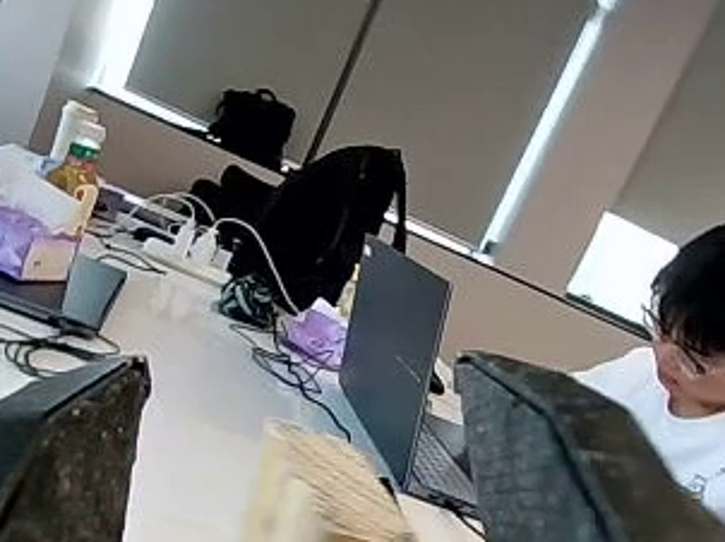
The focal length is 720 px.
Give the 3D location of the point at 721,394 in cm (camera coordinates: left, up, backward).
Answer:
(-47.6, -16.9, -102.8)

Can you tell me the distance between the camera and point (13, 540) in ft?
0.18

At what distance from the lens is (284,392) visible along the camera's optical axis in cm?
93.9

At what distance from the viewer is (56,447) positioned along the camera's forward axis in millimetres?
67

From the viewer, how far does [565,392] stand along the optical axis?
7.9cm

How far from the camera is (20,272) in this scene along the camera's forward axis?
82.2 centimetres

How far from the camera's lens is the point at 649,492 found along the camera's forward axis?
6.4 cm

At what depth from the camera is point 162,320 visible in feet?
3.27

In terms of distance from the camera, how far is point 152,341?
0.89 meters

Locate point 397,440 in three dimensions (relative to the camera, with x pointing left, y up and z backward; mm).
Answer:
(-39, -194, -826)

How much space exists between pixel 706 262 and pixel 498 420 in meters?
0.96

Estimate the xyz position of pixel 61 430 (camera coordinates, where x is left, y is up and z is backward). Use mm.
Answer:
(30, -16, -68)

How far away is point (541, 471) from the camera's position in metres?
0.07

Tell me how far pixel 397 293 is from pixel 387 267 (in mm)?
51
